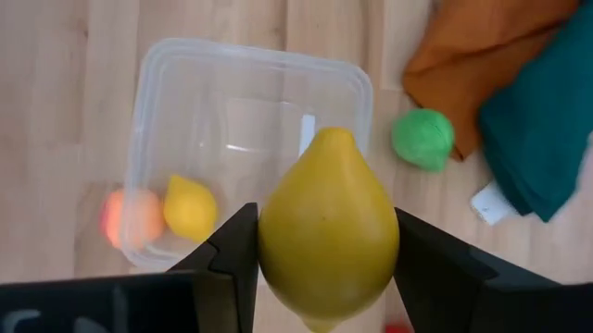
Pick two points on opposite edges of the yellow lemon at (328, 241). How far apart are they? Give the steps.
True size ~ 4.5 cm
Endpoints: (288, 171), (367, 307)
Size in the image = sqrt((367 - 288)**2 + (307 - 171)**2) = 157 px
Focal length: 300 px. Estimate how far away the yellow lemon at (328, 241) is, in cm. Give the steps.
Distance = focal length * true size / size in the image = 300 * 4.5 / 157 = 8.6 cm
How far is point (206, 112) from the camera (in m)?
0.282
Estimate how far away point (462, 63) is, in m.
0.287
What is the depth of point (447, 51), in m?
0.271
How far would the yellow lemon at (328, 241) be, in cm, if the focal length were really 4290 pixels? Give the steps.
Distance = focal length * true size / size in the image = 4290 * 4.5 / 157 = 123.0 cm
